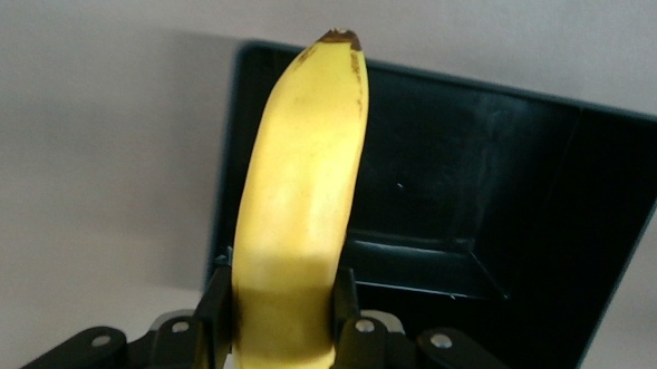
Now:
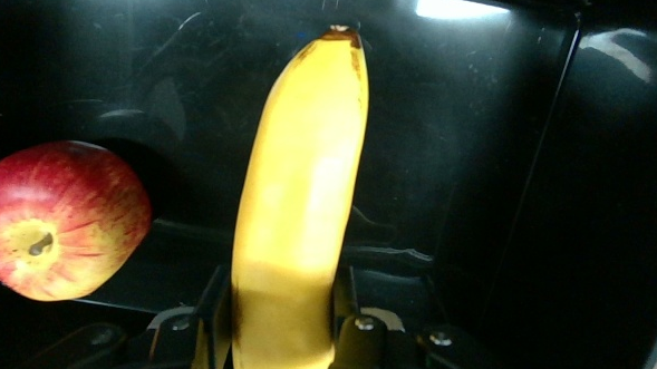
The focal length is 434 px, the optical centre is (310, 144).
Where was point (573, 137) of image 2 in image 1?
[576, 175]
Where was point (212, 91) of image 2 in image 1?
[374, 147]
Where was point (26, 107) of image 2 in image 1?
hidden
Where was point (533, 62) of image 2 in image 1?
[554, 131]
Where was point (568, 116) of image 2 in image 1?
[573, 162]
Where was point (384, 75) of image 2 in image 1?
[472, 138]
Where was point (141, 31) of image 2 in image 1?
hidden
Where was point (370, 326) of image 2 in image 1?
on the gripper
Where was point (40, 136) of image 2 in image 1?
hidden
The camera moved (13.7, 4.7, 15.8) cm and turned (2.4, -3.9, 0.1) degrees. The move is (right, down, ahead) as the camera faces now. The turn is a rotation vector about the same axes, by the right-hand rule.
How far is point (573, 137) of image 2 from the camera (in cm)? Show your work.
In image 1: (576, 175)
Lens distortion: small
Without the rotation = (576, 175) rotated by (-2.4, 3.9, -0.1) degrees = (620, 195)
Disparity in y = 195 - 137 = 58 px
Pixels from centre = 195 - 144 = 51 px
Depth = (focal length * move down - pixels from centre * move ahead) / disparity = (434 * 4.7 - 51 * 15.8) / 58 = (2039.8 - 805.8) / 58 = 1234 / 58 = 21.3 cm
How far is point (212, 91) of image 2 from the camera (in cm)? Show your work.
In image 1: (374, 147)
Lens distortion: small
Without the rotation = (374, 147) rotated by (-2.4, 3.9, -0.1) degrees = (405, 165)
Disparity in x = 405 - 212 = 193 px
Pixels from centre = 405 - 310 = 95 px
Depth = (focal length * move right - pixels from centre * move ahead) / disparity = (434 * 13.7 - 95 * 15.8) / 193 = (5945.8 - 1501) / 193 = 4444.8 / 193 = 23.0 cm
